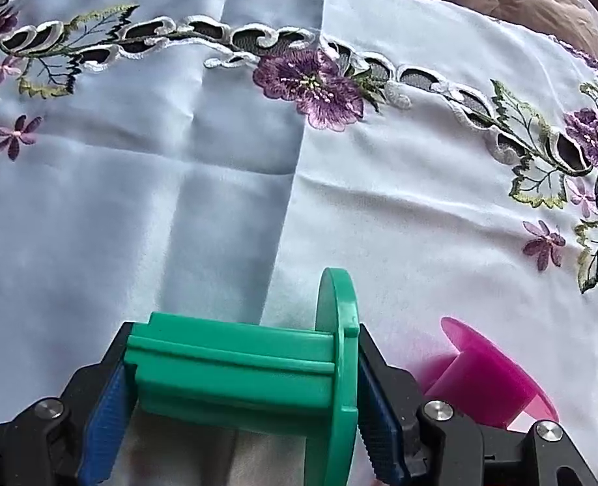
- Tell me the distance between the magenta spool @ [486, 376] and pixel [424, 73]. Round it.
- 18cm
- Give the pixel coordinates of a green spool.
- [265, 382]
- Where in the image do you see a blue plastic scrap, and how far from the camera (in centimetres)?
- This photo doesn't show any blue plastic scrap.
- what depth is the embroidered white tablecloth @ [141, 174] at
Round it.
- 15cm
